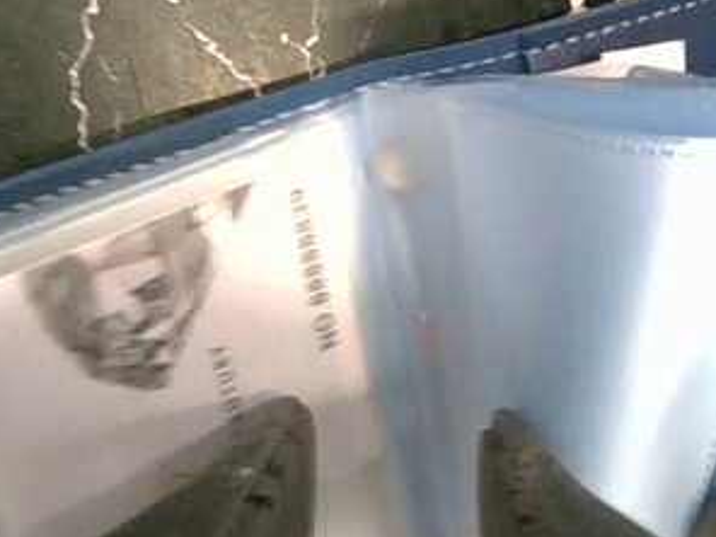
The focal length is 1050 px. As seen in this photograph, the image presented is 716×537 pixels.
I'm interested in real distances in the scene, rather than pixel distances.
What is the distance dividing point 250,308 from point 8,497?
3.8 centimetres

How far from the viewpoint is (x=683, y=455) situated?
13.8 cm

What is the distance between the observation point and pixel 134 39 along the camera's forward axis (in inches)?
5.22

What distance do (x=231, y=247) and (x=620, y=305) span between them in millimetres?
49

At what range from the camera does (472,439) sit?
154 millimetres

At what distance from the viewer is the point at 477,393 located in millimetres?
150

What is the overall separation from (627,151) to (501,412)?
0.136ft

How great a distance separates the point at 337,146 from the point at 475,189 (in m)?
0.02

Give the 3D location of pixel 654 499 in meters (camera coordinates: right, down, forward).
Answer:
(0.041, 0.031, 0.140)

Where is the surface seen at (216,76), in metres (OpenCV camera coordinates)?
(-0.018, -0.025, 0.139)

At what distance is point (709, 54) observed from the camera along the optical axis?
165 millimetres

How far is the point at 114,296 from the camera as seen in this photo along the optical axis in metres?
0.13

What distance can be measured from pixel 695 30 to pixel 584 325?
6.0cm

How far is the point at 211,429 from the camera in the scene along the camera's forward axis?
0.14 m

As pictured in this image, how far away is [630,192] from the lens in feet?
0.39

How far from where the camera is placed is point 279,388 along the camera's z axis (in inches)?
5.67

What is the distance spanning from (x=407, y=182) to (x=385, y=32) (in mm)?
21

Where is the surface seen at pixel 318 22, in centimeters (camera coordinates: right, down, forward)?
(-0.5, -3.3, 14.2)
